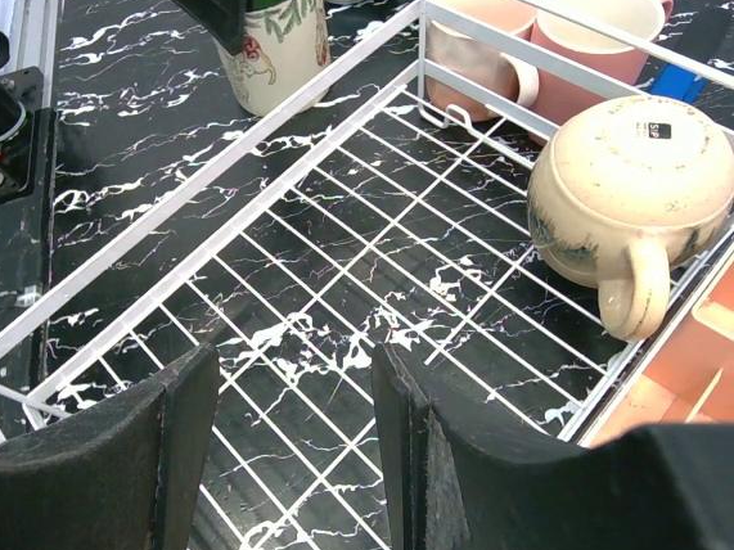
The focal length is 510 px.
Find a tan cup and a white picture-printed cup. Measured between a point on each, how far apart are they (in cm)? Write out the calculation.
Tan cup: at (509, 77), depth ≈ 39.0 cm
White picture-printed cup: at (287, 52), depth ≈ 43.1 cm
Difference across the image ≈ 18.0 cm
Depth difference = 43.1 − 39.0 = 4.1 cm
Total distance = √(difference across the image² + depth difference²) = √(18.0² + 4.1²) = 18.5 cm
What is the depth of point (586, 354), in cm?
34.0
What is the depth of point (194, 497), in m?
0.127
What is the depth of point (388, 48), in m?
0.517
